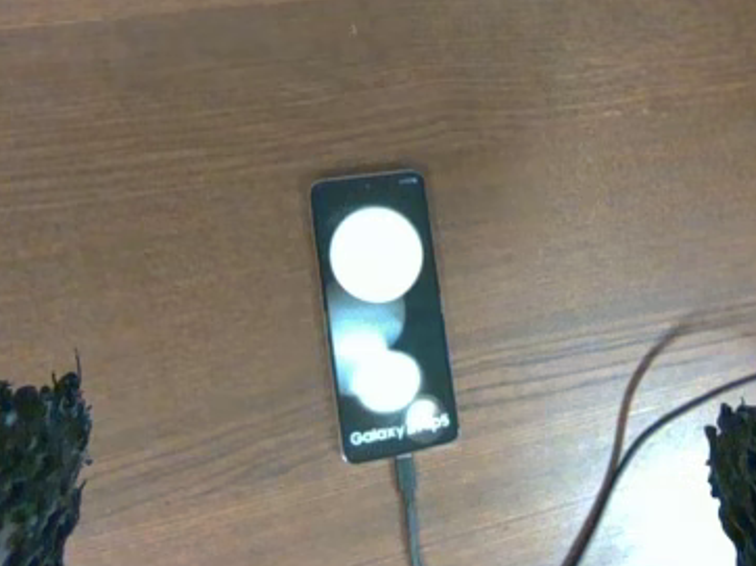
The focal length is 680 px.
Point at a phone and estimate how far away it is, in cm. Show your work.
Pixel: (372, 207)
Edges: (365, 176), (401, 451)
Size in pixels = √((401 - 365)² + (451 - 176)²) = 277 px
Real size ≈ 16.3 cm
Depth = focal length × real size / size in pixels = 680 × 16.3 / 277 = 40.0 cm
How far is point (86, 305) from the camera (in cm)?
36.9
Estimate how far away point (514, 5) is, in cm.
45.7
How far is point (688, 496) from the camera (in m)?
0.442
